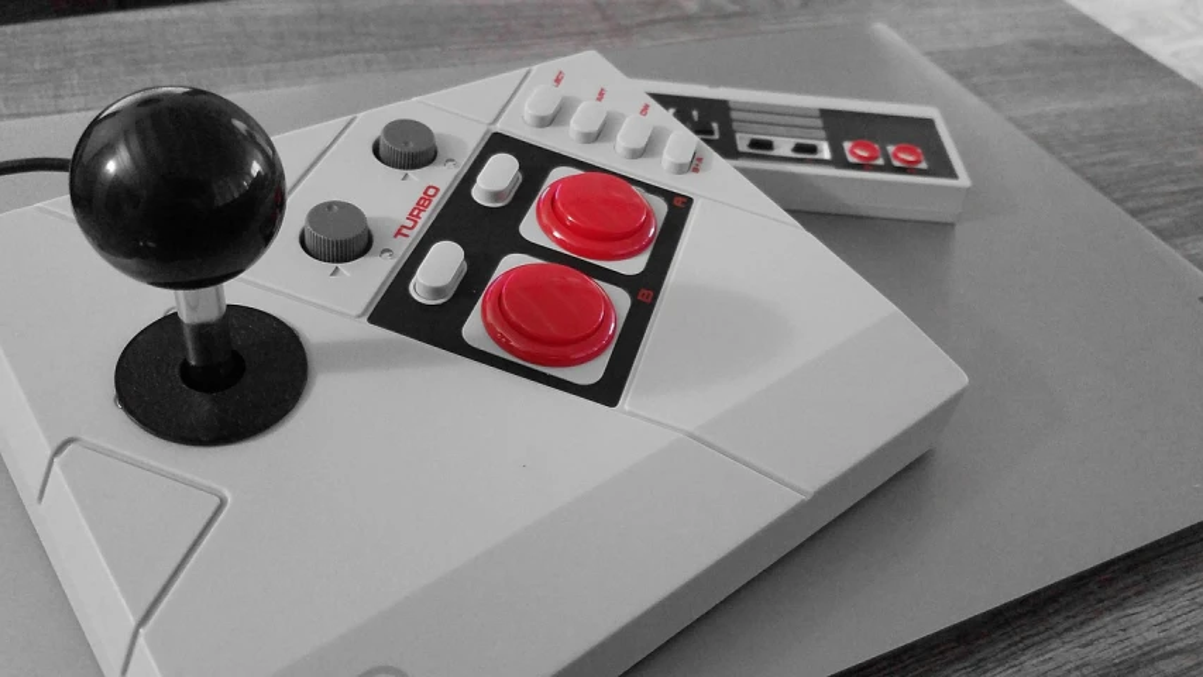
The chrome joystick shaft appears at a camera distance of 29.4cm.
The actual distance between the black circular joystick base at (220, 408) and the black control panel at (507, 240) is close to 7.9cm.
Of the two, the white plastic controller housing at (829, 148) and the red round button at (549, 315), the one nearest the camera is the red round button.
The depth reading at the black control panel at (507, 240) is 34.3cm.
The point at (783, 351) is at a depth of 32.8cm.
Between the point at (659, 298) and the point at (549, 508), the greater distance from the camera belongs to the point at (659, 298).
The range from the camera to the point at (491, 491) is 29.3cm.
